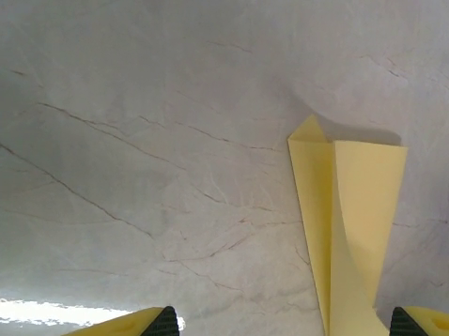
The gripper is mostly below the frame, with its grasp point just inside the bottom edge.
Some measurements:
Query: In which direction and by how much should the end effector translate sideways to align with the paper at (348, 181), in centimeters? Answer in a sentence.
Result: Measured left/right from the fingertips, the paper at (348, 181) sits 3.4 cm right.
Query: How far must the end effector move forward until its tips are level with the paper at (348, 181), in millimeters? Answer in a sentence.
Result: Along the tool axis, the paper at (348, 181) sits beyond the tool tip by 102 mm.
